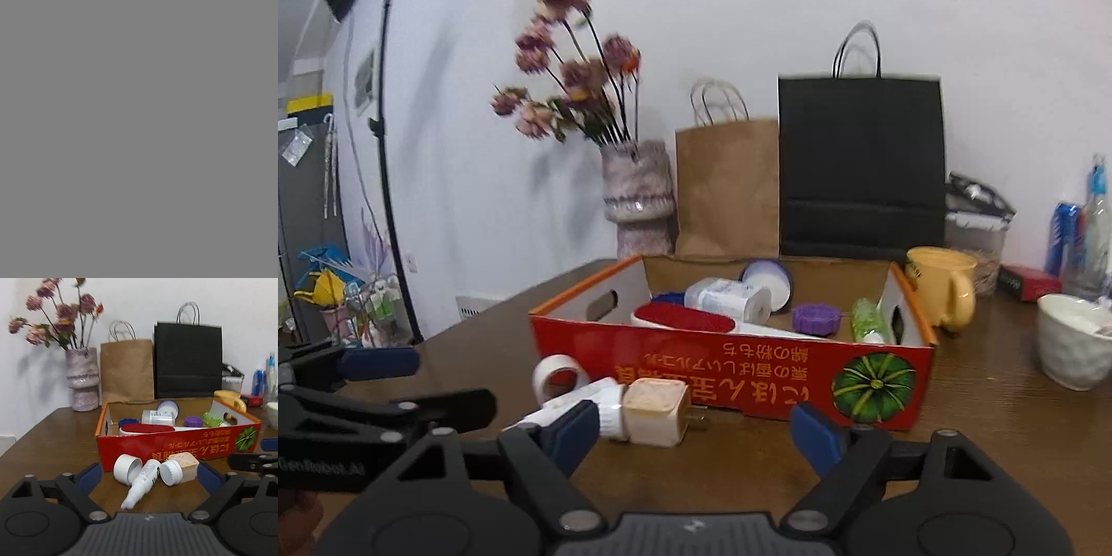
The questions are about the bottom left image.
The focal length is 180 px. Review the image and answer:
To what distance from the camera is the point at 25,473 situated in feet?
0.923

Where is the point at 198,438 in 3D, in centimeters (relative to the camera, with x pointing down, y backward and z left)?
(3.6, -28.7, -10.2)

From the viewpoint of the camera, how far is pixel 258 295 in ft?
1.827

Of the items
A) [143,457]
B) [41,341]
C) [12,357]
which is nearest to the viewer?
[143,457]

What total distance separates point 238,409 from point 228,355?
0.426 meters

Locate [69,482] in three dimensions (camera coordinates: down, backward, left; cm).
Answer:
(3.6, -8.6, 3.9)

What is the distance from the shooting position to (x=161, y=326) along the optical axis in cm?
55.9

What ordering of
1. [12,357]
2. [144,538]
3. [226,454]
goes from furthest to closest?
[12,357] > [226,454] > [144,538]

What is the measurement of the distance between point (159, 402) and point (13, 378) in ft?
2.445

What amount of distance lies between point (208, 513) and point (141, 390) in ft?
1.988

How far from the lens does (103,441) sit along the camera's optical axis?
27.2 centimetres

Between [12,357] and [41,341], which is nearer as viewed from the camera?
[41,341]

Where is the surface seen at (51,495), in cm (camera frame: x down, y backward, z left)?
(4.4, -8.4, 5.2)

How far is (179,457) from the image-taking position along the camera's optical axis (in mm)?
273

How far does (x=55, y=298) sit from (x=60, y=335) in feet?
0.843

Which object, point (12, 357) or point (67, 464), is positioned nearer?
point (67, 464)

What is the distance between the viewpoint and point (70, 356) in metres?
0.570

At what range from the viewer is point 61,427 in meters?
0.499

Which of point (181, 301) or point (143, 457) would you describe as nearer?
point (143, 457)

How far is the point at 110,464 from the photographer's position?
0.945ft

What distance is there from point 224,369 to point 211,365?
7.4 cm

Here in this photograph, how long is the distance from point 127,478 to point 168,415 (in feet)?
0.765

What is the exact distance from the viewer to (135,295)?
23.53 inches
